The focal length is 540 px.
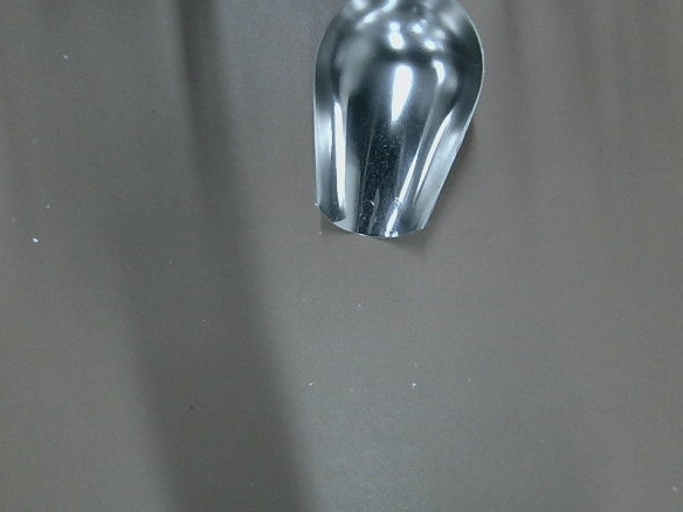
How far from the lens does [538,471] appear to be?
1.174 ft

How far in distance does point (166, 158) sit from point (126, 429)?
0.177 m

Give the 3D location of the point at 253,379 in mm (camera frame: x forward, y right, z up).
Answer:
(354, -57, -80)

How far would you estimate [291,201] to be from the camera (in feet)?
1.139

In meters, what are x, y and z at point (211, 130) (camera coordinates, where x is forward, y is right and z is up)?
(0.345, -0.083, 0.080)

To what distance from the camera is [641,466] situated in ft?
1.173

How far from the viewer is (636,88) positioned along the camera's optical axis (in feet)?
1.125

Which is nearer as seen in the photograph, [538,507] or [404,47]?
[404,47]

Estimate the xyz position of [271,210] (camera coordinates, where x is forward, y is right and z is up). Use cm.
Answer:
(34.8, -4.5, 2.9)

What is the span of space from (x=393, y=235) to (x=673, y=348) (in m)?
0.201

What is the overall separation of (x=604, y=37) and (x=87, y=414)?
413mm

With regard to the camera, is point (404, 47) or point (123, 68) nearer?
point (404, 47)

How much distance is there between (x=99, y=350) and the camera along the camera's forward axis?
35.3 centimetres

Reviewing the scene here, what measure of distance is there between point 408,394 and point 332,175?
0.150 meters

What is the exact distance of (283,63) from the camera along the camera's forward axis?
0.342 m

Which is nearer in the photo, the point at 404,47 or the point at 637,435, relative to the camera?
the point at 404,47

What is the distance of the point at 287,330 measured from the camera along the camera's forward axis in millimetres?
352

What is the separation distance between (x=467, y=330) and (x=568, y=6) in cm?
21.8

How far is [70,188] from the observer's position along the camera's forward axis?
0.347m

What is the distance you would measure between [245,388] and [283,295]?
6.6cm

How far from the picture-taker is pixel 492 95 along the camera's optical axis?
0.343 meters
